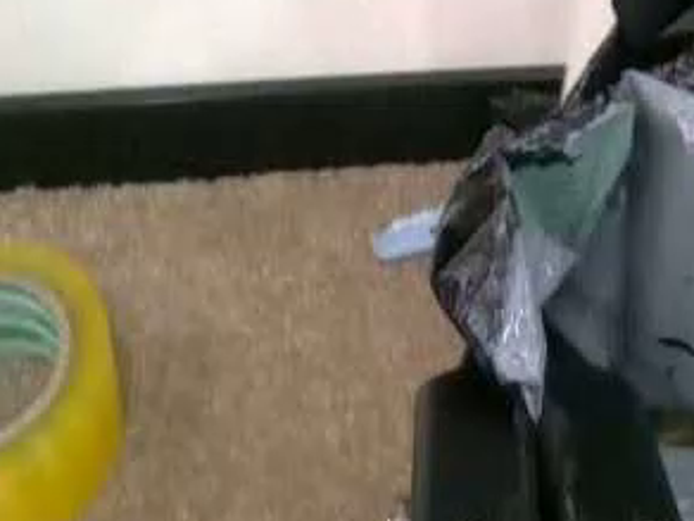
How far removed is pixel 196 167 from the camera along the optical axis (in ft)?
1.652

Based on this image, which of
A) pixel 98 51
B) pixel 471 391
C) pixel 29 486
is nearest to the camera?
pixel 471 391

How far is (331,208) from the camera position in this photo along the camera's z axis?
1.644 feet

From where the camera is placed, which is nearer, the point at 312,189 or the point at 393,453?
the point at 393,453

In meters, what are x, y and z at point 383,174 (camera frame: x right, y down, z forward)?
(0.026, -0.042, 0.518)

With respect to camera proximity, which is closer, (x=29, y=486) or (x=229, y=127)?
(x=29, y=486)

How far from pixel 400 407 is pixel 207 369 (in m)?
0.107

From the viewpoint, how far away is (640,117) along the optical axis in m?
0.126

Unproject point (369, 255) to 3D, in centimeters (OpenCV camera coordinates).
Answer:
(1.6, -0.2, 48.1)

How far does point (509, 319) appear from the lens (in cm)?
11.1

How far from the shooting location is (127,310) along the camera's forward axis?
1.488 feet

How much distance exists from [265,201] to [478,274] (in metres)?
0.394

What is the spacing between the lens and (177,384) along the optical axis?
429 millimetres

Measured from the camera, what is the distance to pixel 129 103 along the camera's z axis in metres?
0.478

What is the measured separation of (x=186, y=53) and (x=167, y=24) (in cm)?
1.7

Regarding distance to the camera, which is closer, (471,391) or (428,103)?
(471,391)

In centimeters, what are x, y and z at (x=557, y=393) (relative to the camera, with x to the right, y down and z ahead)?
(3.2, 1.5, 11.2)

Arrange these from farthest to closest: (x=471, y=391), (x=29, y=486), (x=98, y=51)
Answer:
1. (x=98, y=51)
2. (x=29, y=486)
3. (x=471, y=391)

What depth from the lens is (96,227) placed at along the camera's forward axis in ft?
1.590

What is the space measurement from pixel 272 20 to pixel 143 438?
194 millimetres

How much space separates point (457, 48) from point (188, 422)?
0.784 feet

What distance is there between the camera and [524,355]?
0.360ft

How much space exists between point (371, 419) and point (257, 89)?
171 mm
